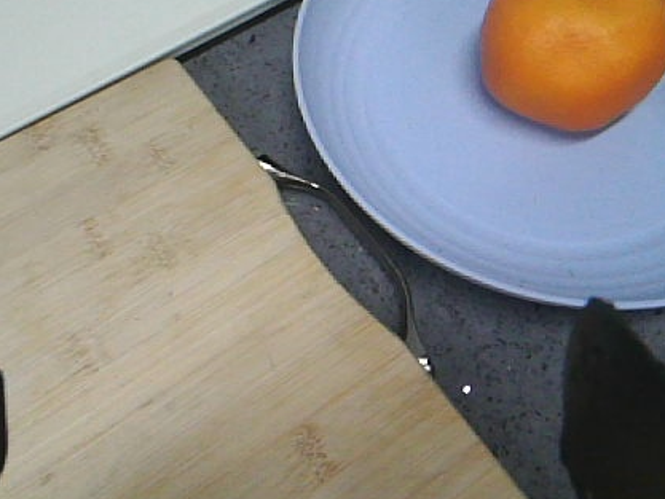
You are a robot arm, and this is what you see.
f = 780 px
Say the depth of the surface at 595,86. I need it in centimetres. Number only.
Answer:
30.0
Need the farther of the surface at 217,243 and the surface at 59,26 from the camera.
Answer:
surface at 59,26
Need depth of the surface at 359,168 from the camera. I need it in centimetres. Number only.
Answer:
31.7
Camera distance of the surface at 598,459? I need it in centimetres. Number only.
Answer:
9.5
